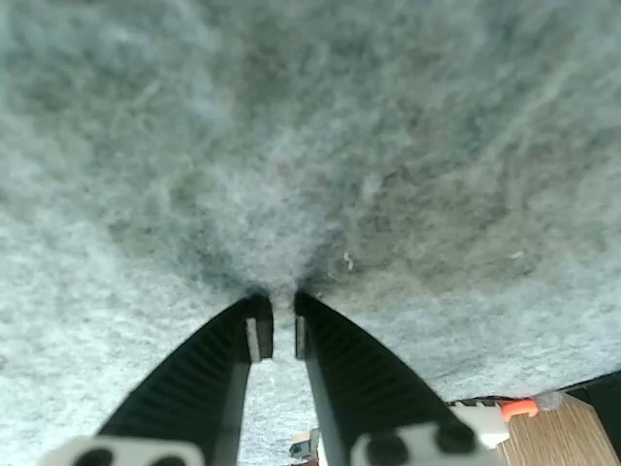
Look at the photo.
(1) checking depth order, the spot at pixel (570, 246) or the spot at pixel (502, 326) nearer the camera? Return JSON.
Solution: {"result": "spot at pixel (570, 246)"}
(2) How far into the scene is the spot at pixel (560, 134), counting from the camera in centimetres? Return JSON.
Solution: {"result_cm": 6.8}
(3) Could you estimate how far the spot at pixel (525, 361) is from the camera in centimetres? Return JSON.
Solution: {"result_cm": 19.7}
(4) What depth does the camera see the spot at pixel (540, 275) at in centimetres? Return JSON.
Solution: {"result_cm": 11.2}
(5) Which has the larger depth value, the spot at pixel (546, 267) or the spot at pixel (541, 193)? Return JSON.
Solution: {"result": "spot at pixel (546, 267)"}
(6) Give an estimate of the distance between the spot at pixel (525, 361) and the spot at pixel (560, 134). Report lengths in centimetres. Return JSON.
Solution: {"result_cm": 15.9}
